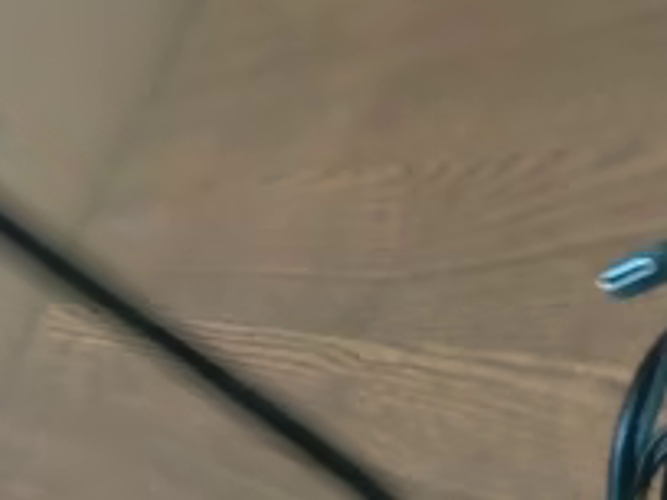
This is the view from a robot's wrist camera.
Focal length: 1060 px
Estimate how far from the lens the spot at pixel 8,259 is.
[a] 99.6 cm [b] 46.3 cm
a
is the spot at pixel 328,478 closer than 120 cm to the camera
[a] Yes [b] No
a
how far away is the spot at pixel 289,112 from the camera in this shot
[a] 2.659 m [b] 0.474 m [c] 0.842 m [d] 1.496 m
c
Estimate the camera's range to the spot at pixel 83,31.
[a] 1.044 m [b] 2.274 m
a
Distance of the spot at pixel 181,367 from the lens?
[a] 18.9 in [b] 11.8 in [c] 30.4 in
c
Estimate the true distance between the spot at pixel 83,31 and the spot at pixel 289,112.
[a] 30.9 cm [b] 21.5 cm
a
